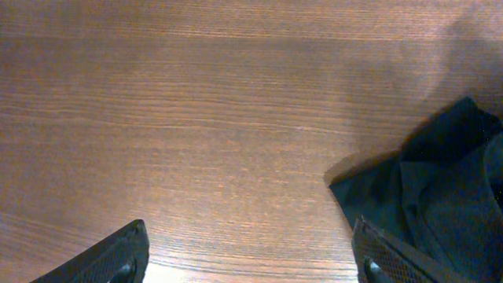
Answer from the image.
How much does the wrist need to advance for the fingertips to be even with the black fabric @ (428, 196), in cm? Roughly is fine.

14

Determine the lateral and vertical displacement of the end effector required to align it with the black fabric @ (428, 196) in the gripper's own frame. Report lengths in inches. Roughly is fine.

right 7, down 4

